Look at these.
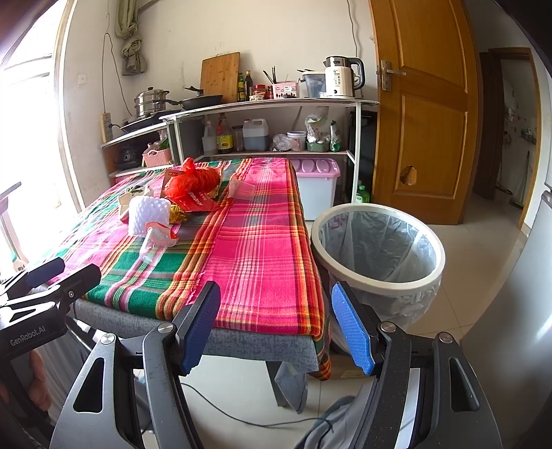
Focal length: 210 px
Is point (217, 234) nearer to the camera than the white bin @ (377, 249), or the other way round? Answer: point (217, 234)
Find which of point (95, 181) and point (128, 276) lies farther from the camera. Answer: point (95, 181)
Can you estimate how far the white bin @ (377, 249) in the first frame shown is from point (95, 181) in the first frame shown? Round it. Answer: 1.73 meters
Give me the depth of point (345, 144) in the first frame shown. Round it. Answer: 1.30 meters
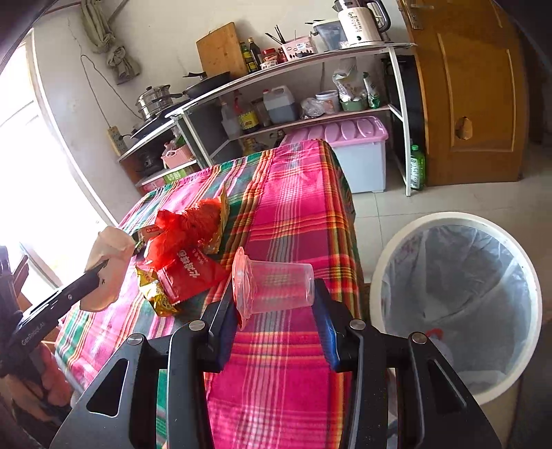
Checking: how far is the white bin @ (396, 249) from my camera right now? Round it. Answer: 0.22 meters
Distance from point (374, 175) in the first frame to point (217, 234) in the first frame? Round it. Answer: 1.09 meters
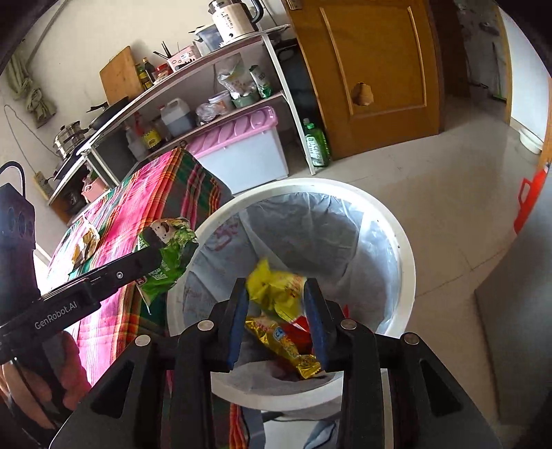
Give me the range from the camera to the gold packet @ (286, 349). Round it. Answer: 0.22 meters
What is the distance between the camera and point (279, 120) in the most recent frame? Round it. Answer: 1.18 meters
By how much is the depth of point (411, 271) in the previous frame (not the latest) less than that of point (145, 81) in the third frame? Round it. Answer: 0.58 meters
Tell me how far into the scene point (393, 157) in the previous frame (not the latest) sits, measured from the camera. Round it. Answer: 1.12 meters
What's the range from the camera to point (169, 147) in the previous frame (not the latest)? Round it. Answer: 1.06 meters
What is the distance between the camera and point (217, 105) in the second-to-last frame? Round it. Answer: 1.16 meters
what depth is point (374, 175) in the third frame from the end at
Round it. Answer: 1.09 meters
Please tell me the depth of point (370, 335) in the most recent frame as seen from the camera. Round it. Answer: 0.07 meters
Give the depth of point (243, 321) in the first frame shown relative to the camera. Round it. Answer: 0.16 meters
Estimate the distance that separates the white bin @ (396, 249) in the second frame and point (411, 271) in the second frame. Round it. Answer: 0.08 meters
